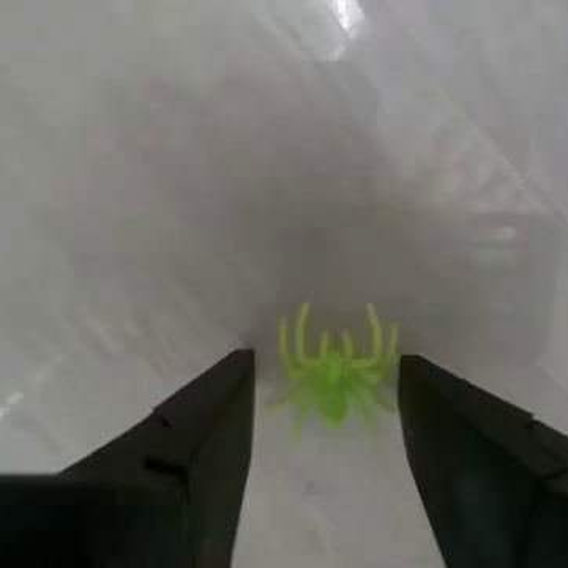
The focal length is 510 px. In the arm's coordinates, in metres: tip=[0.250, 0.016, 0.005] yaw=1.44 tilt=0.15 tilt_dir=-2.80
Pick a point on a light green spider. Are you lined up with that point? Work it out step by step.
Light green spider: at (330, 379)
Spot straight below the gripper: (335, 372)
Offset right in the picture ≈ -0.001 m
Offset up in the picture ≈ -0.001 m
Picture right, in the arm's axes = (cos(yaw), sin(yaw)) = (cos(1.44), sin(1.44)) = (0.130, 0.991)
Picture up, in the arm's axes = (-sin(yaw), cos(yaw)) = (-0.991, 0.130)
Move = offset right × picture right + offset up × picture up = -0.001 × (0.130, 0.991) + (-0.001) × (-0.991, 0.130) = (0.001, -0.001) m
Target = tip + move = (0.250, 0.016) + (0.001, -0.001) = (0.251, 0.015) m
Distance to move = √(0.001² + (-0.001)²) = 0.001 m
Lined up (within 0.02 m)? 0.001 < 0.02, so yes
